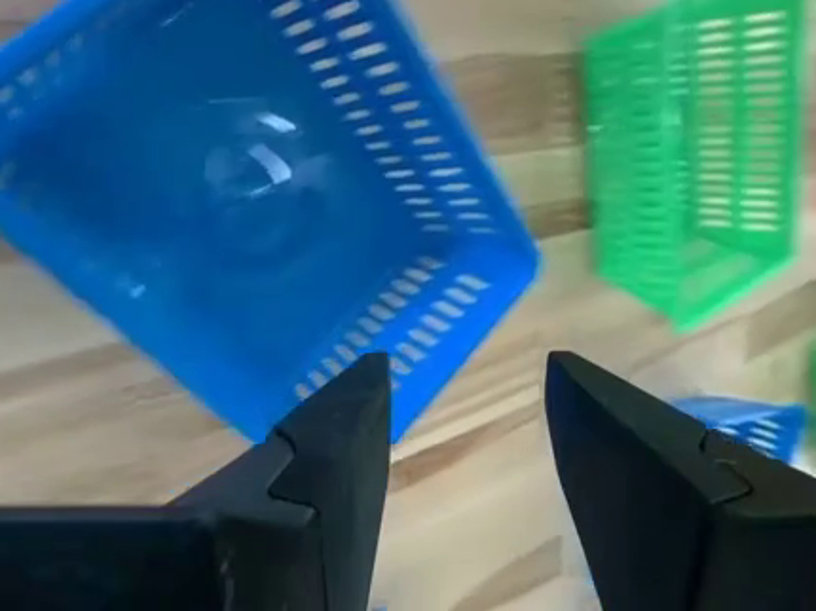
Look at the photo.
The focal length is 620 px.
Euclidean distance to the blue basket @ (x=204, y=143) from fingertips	14.5 cm.
